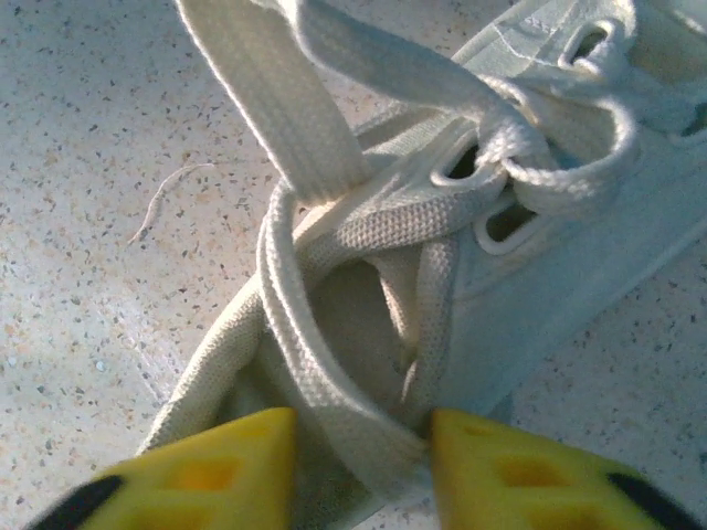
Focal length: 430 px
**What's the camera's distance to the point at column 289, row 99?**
around 8.1 centimetres

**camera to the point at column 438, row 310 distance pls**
around 8.7 centimetres

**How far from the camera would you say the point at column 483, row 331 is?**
around 9.4 centimetres

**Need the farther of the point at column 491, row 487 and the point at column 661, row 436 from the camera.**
the point at column 661, row 436

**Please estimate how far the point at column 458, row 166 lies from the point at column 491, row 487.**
around 6.1 centimetres

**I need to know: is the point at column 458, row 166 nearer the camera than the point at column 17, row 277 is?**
yes

